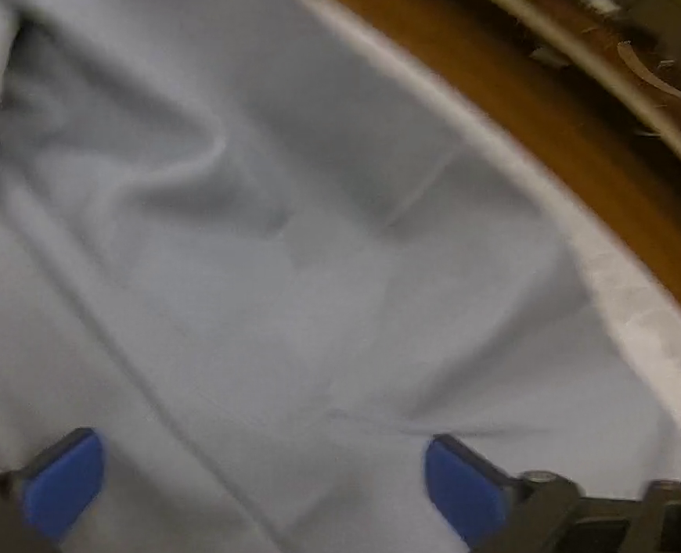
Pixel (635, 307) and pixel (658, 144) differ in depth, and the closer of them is pixel (635, 307).
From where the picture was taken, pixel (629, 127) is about one hundred forty-five centimetres away.
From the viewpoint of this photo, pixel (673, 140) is one hundred sixteen centimetres away.
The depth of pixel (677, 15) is one hundred twenty-three centimetres.
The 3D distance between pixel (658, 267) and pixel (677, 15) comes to sixty-eight centimetres.
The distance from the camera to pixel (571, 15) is one hundred twenty-seven centimetres.
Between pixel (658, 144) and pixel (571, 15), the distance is forty-five centimetres.
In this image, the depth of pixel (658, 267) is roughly one hundred fifteen centimetres.
